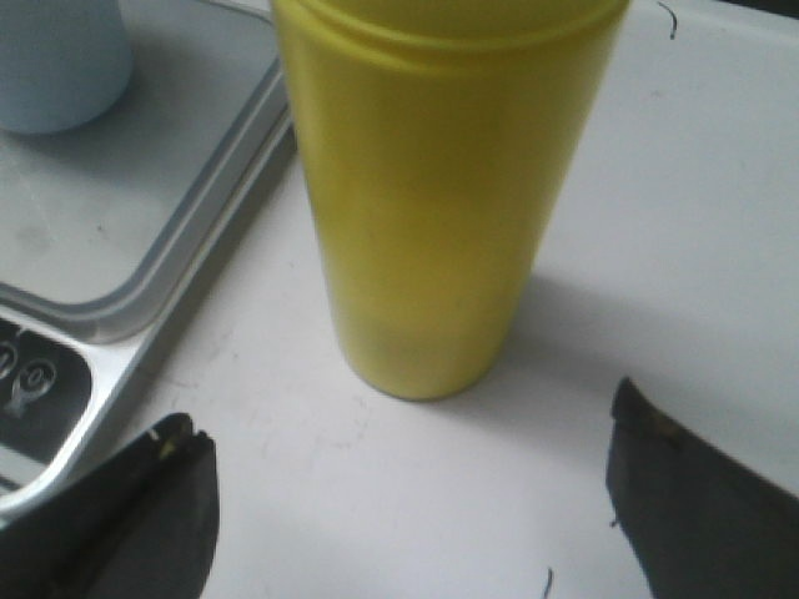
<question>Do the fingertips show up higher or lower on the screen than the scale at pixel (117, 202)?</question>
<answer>Lower.</answer>
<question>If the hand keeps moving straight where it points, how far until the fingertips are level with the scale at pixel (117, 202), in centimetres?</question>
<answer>10.5 centimetres.</answer>
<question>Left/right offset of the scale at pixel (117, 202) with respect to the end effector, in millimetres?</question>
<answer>97 millimetres left.</answer>
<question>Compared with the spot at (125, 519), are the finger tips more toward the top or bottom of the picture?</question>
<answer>Top.</answer>
